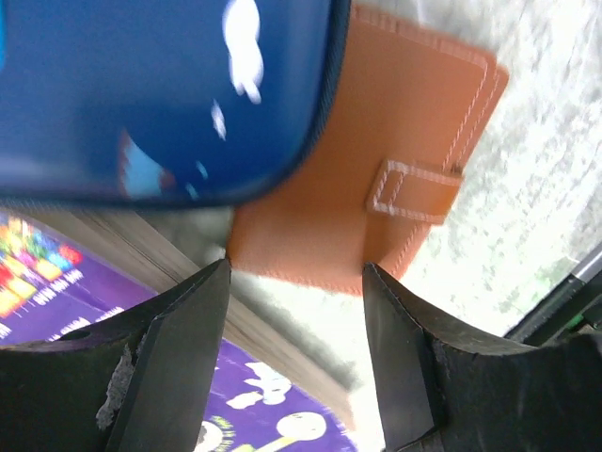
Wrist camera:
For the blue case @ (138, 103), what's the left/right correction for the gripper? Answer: left by 3.6cm
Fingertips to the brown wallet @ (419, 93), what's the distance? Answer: 7.9cm
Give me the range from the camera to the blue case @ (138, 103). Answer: 8.9cm
